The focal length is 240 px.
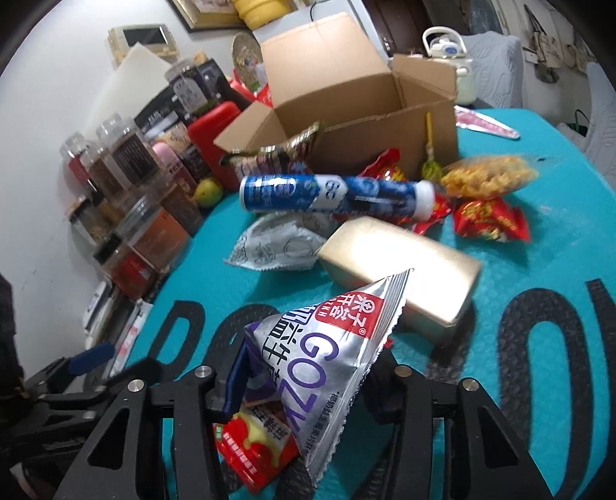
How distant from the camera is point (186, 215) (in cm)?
35.6

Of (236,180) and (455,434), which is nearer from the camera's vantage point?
(455,434)

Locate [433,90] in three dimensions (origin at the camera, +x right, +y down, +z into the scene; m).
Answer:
(0.150, -0.197, 0.187)

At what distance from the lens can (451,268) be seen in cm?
11.0

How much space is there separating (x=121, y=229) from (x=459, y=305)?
0.374 meters

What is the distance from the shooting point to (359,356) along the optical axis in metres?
0.072

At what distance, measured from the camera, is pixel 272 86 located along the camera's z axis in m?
0.371

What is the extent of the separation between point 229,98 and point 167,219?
11.07 inches

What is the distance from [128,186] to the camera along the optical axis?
288 mm

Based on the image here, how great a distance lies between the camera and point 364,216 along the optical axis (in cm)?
16.4

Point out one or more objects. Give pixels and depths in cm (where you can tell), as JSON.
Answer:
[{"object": "silver bag", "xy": [277, 246], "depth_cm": 17.8}, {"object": "kettle", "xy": [447, 58]}, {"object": "blue tube", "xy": [331, 192], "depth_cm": 16.1}, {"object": "red packet", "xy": [254, 450], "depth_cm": 11.2}, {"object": "open cardboard box", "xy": [347, 115], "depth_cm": 37.7}, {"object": "gold box", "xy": [400, 265]}]

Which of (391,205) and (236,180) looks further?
(236,180)

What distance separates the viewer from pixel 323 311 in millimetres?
86

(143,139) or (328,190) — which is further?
(143,139)

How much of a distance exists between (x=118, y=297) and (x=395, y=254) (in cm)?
43.4

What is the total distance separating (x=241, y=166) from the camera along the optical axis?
0.646 ft

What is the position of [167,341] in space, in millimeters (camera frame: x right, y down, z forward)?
(-151, 88, 222)

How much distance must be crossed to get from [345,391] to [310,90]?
450mm
